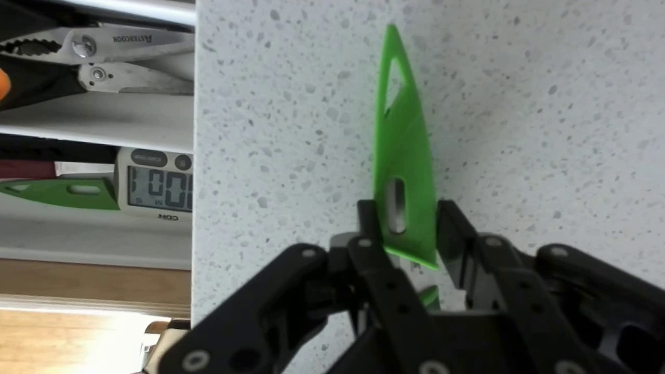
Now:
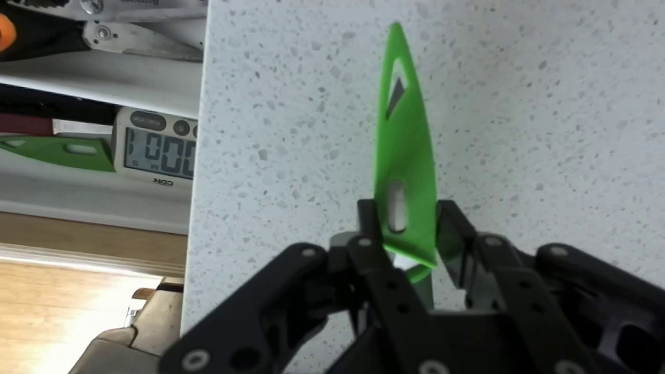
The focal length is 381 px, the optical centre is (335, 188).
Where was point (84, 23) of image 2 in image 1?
[78, 66]
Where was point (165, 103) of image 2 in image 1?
[165, 139]
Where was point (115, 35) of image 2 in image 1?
[110, 75]
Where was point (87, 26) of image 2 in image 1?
[81, 69]
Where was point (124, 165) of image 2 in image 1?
[128, 203]
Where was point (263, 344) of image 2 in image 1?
on the gripper
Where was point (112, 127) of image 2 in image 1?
[114, 165]
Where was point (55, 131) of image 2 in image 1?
[58, 173]
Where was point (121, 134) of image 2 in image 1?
[123, 172]
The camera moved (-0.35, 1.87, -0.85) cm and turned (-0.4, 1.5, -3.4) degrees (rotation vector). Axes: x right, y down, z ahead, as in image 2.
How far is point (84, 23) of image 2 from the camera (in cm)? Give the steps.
In image 1: (78, 66)
Lens distortion: small
Corrected for the turn = (78, 66) rotated by (0.4, -1.5, 3.4) degrees = (71, 45)
Parallax in y = 45 - 23 = 22 px
Pixels from centre = 45 - 188 = -143 px
Depth = (focal length × move down - pixels from centre × move ahead) / parallax = (381 × 1.87 - (-143) × (-0.85)) / 22 = (712.47 - 121.55) / 22 = 590.92 / 22 = 26.9 cm
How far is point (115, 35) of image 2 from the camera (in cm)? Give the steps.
In image 1: (110, 75)
Lens distortion: small
Corrected for the turn = (110, 75) rotated by (0.4, -1.5, 3.4) degrees = (103, 57)
Parallax in y = 57 - 35 = 22 px
Pixels from centre = 57 - 188 = -131 px
Depth = (focal length × move down - pixels from centre × move ahead) / parallax = (381 × 1.87 - (-131) × (-0.85)) / 22 = (712.47 - 111.35) / 22 = 601.12 / 22 = 27.3 cm
